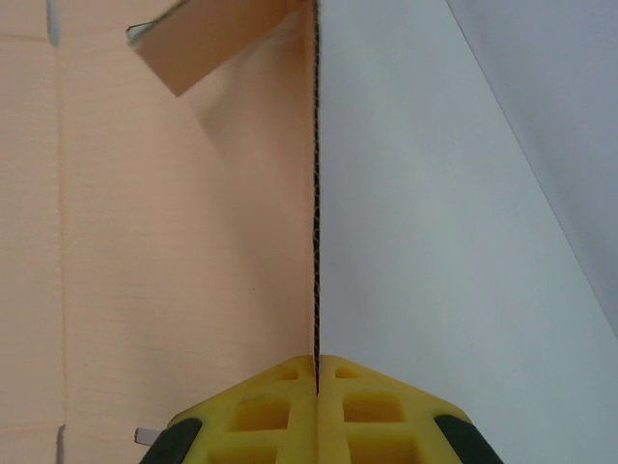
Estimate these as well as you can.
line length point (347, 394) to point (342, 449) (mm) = 16
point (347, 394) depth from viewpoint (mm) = 72
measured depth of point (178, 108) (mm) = 180
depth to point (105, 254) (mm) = 165
